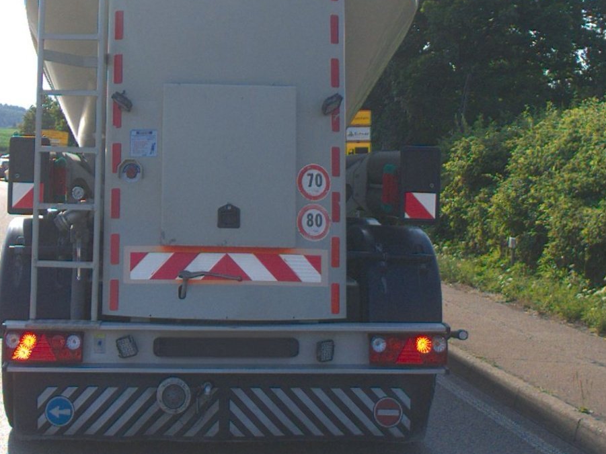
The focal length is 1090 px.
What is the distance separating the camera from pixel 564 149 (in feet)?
49.0

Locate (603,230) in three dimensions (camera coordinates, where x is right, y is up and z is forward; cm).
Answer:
(325, -3, 1232)

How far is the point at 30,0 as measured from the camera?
570 centimetres

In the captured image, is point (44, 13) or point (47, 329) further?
point (44, 13)

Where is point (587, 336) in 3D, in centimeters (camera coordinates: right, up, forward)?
(260, -96, 1045)

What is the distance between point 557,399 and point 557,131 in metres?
9.74

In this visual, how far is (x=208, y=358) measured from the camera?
5.87 meters

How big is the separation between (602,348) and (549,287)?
150 inches

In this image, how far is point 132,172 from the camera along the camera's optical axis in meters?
5.90

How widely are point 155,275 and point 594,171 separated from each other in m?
9.02

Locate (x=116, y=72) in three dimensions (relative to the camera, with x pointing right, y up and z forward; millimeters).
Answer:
(-991, 779, 5681)

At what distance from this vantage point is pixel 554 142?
15.3 metres

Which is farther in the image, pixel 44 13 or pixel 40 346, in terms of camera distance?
pixel 44 13

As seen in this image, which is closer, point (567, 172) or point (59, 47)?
point (59, 47)

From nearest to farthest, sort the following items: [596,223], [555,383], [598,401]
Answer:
[598,401] → [555,383] → [596,223]

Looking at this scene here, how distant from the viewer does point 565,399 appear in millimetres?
7302

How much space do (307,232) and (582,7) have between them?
2498 cm

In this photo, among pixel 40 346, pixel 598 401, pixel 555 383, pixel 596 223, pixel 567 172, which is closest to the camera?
pixel 40 346

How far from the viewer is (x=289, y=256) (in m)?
5.92

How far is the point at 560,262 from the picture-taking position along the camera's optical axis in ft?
44.5

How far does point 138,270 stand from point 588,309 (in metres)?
6.73

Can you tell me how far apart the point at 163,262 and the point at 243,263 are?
16.8 inches

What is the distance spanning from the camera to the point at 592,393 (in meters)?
7.56
